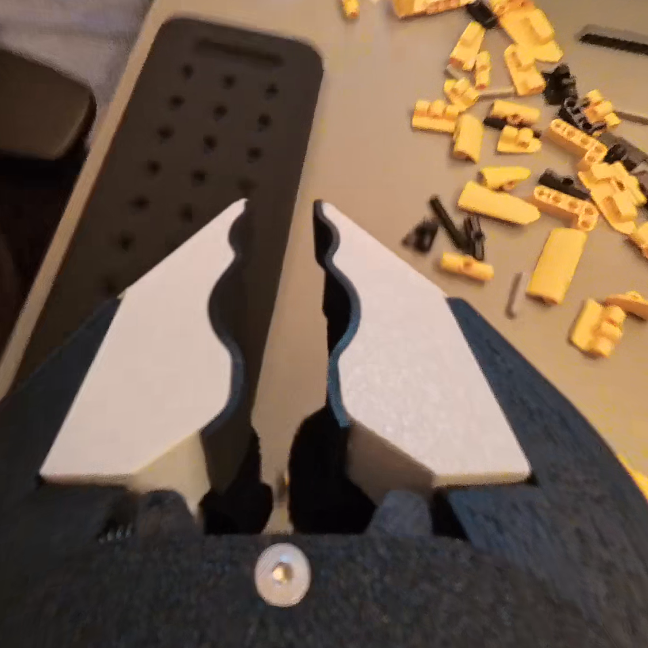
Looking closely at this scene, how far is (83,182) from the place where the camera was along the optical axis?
237mm

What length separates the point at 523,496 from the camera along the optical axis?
0.220 ft

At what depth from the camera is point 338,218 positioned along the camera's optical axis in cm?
12.1

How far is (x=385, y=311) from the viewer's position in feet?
0.31

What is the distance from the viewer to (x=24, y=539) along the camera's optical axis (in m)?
0.06

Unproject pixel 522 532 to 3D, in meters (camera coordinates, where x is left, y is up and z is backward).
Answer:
(-0.024, -0.024, -0.064)

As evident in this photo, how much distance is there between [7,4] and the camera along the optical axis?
1096 mm

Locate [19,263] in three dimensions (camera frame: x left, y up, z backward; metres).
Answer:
(0.184, 0.039, -0.263)

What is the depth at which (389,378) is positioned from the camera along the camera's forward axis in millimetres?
81

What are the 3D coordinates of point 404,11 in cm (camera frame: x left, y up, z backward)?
(-5.1, 20.1, -27.1)

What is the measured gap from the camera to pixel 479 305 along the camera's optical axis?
230mm

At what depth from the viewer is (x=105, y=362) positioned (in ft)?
0.26
